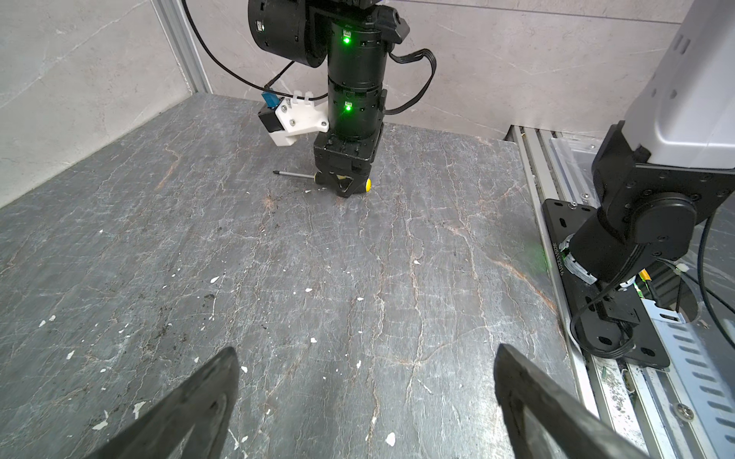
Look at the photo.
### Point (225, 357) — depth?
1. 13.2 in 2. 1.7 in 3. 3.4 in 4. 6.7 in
3

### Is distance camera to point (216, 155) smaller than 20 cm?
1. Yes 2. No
2

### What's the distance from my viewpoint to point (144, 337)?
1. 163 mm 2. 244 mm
2

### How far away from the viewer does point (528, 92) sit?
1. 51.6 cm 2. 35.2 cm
1

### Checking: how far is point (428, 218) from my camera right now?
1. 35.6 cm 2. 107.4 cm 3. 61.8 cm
1

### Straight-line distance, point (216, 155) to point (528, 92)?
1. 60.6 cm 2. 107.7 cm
1

